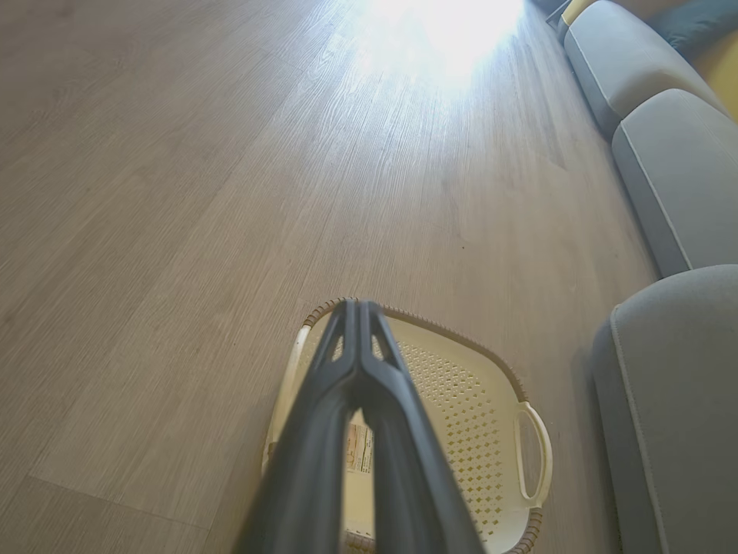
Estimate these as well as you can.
estimated depth of the basket at (480, 432) ... 0.502 metres
camera-to-point (415, 49) distance ... 1.319 metres
point (269, 364) z distance from camera ... 0.517 metres
